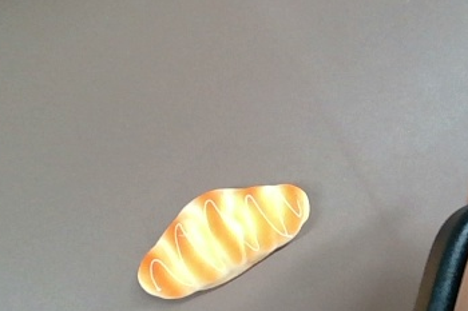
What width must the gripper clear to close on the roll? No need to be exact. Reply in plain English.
To fit around the roll, the fingers should spread 67 mm.
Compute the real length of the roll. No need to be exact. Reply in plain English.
The longest side of the roll is approximately 137 mm.
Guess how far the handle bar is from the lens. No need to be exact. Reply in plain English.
The handle bar lies at roughly 130 mm from the camera.
